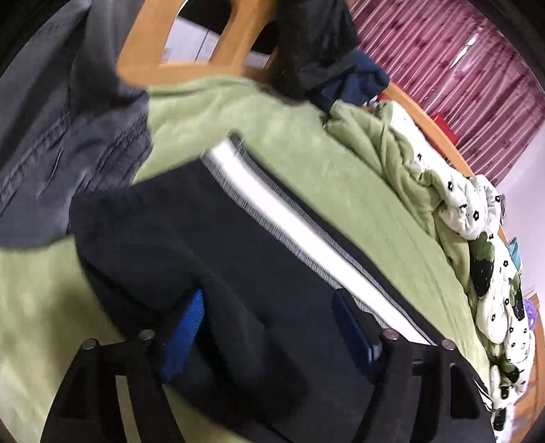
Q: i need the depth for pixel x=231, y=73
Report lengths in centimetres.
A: 43.2
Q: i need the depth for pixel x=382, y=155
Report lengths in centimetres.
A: 51.8
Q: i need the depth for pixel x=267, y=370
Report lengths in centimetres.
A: 12.9
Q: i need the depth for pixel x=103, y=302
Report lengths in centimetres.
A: 11.1
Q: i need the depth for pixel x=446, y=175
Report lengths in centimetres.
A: 43.6
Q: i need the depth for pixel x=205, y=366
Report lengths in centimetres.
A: 11.6
